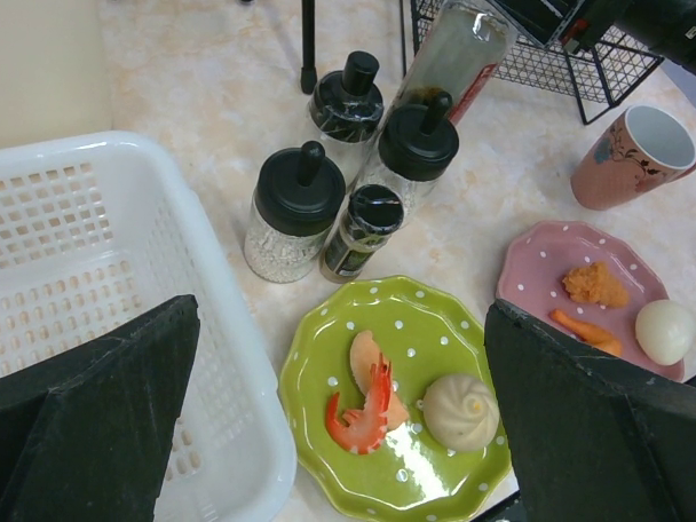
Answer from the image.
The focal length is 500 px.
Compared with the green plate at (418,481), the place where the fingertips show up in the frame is higher.
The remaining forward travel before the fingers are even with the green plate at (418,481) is 23 millimeters.
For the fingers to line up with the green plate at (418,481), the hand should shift 61 millimeters to the right.
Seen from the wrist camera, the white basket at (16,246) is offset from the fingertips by 227 millimeters to the left.
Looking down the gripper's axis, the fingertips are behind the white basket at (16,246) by 143 millimeters.
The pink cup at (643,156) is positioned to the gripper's right.
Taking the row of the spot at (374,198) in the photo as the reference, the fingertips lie below it.
